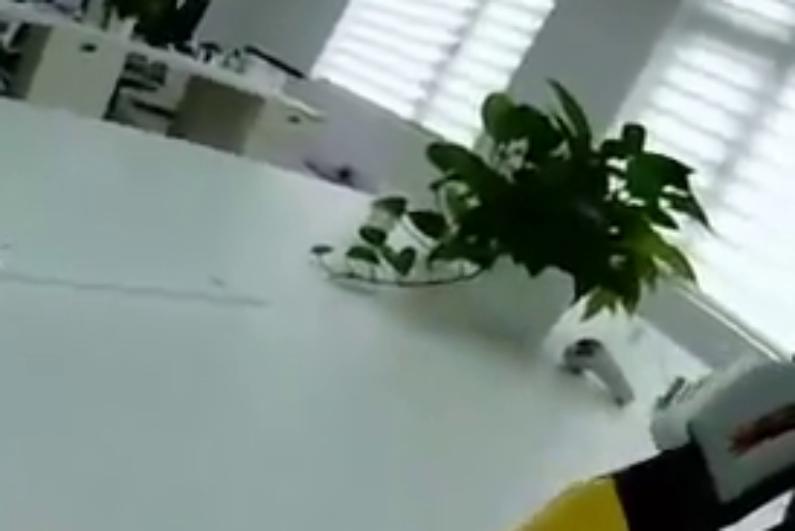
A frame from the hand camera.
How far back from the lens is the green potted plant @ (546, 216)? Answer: I'd estimate 778 millimetres.
